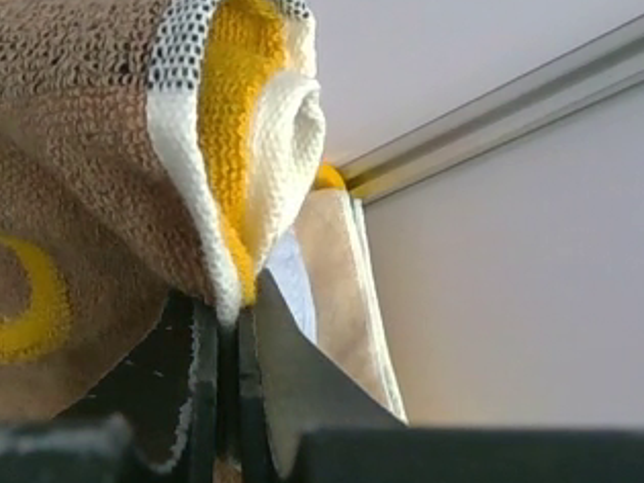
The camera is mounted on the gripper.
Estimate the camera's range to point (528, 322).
51.8 centimeters
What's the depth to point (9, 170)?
13.0 centimeters
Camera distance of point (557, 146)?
49.9 centimeters
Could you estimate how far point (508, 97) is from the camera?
49.6 centimeters
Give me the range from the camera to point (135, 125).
10.7 centimeters
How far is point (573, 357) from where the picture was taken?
50.0 centimeters
